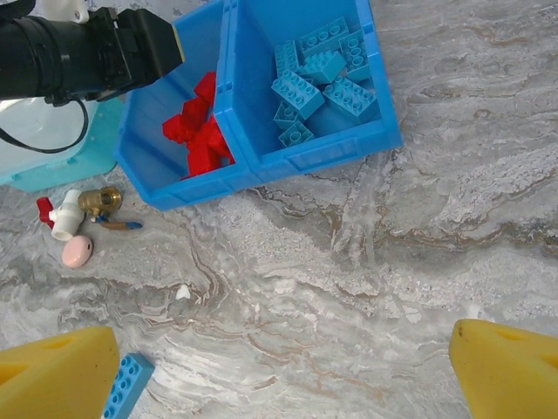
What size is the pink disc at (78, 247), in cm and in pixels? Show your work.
True size ≈ 5.1 cm
Edge pixels: (69, 267), (85, 235)
Size in pixels = √((85 - 69)² + (267 - 235)²) = 36 px
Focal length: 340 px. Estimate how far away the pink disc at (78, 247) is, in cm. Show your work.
Distance = focal length · true size / size in pixels = 340 · 5.1 / 36 = 48.2 cm
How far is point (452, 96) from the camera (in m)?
0.356
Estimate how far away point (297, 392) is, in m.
0.303
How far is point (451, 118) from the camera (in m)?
0.346
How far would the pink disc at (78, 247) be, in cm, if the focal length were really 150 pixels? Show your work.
Distance = focal length · true size / size in pixels = 150 · 5.1 / 36 = 21.2 cm
